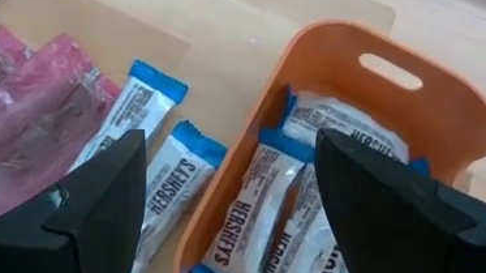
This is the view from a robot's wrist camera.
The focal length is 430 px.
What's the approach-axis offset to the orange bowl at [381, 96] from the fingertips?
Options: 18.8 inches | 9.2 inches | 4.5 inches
4.5 inches
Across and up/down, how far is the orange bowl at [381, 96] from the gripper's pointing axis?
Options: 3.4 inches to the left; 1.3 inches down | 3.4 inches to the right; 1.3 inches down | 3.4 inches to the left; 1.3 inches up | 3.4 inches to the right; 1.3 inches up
3.4 inches to the right; 1.3 inches down
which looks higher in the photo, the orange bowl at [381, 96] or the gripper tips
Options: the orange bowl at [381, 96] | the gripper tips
the orange bowl at [381, 96]
